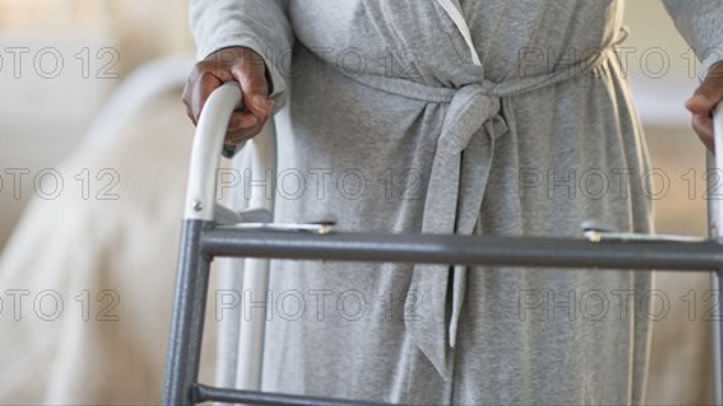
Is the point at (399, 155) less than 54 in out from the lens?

nope

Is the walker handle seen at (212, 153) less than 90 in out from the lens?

yep

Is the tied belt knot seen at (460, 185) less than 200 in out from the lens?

yep

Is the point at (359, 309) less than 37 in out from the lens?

nope

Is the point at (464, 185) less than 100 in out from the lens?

yep

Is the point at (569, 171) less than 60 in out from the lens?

nope

